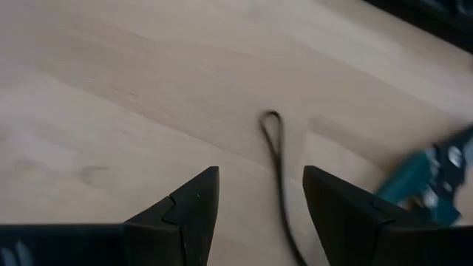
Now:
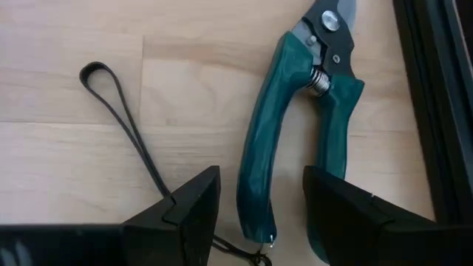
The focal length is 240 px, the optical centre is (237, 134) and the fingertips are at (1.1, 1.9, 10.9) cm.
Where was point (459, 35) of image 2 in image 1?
out of view
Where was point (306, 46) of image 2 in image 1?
[429, 165]
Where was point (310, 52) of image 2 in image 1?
[430, 171]
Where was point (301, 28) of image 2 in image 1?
[430, 149]
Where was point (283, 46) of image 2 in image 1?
[414, 158]
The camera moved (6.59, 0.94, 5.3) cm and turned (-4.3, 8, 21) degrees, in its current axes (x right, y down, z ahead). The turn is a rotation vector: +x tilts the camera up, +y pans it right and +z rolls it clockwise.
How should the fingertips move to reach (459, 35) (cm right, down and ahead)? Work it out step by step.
In image 1: out of view, so can't triangulate
Depth by eye ~ 14.6 cm
Right of the camera ~ 13.7 cm
Down from the camera ~ -6.1 cm
From the fingertips = (right, down, depth) - fingertips = (13.7, -6.1, 14.6) - (1.1, 1.9, 10.9) = (12.6, -8.0, 3.7) cm
If I closed now, would that point be between the fingertips? no
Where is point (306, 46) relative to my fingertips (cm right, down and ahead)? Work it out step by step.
In image 1: (429, 165)
Lens distortion: small
Without the rotation = (429, 165) rotated by (4.3, -8, -21) degrees = (376, 87)
Disparity in x = 376 - 306 = 70 px
Pixels from centre = 376 - 237 = 139 px
Depth = (focal length * move right - pixels from centre * move ahead) / disparity = (240 * 6.59 - 139 * 5.3) / 70 = (1581.6 - 736.7) / 70 = 844.9 / 70 = 12.1 cm
Right of the camera = (x - centre x) * depth / focal length = (306 - 237) * 12.1 / 240 = 3.5 cm
Down from the camera = (y - centre y) * depth / focal length = (46 - 134) * 12.1 / 240 = -4.4 cm
From the fingertips = (right, down, depth) - fingertips = (3.5, -4.4, 12.1) - (1.1, 1.9, 10.9) = (2.4, -6.3, 1.2) cm
If I closed now, would that point be between the fingertips? no
